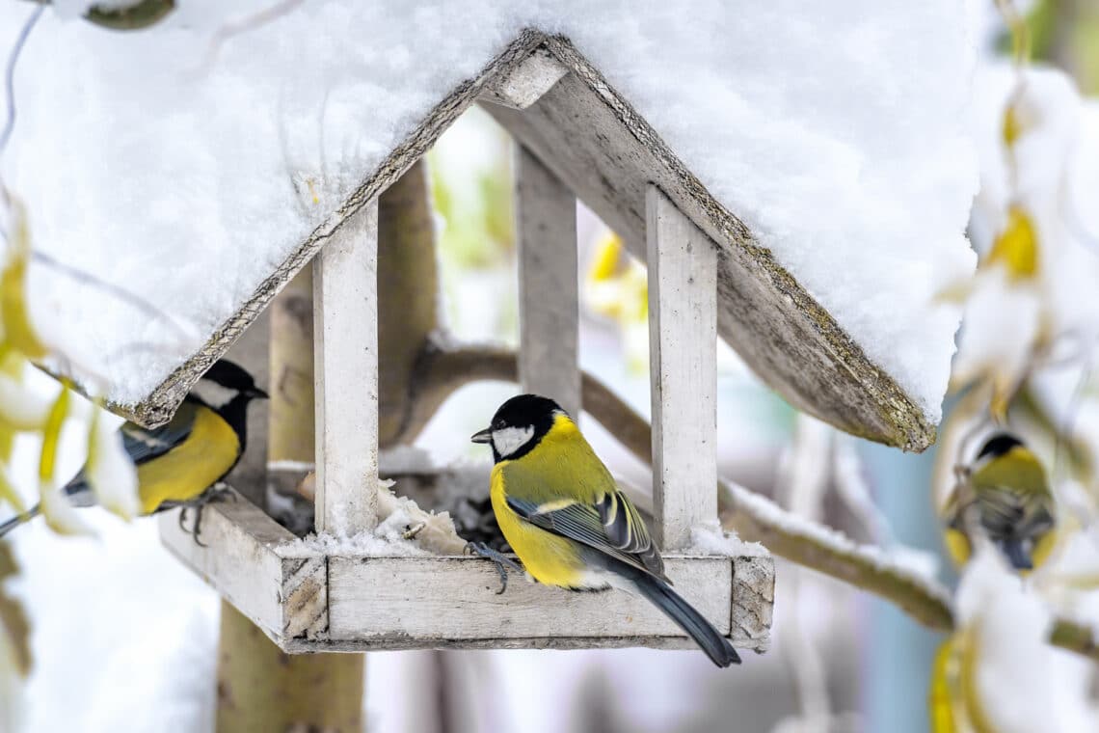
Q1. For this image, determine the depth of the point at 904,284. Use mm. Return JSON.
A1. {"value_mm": 701}

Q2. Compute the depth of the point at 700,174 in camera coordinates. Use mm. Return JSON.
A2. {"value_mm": 692}

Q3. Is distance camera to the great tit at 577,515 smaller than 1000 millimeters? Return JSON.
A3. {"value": true}

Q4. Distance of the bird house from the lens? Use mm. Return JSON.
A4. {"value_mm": 734}

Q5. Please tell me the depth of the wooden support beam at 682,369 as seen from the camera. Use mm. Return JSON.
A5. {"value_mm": 734}

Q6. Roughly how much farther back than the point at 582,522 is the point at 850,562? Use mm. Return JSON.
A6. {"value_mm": 256}

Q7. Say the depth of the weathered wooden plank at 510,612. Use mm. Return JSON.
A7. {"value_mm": 711}

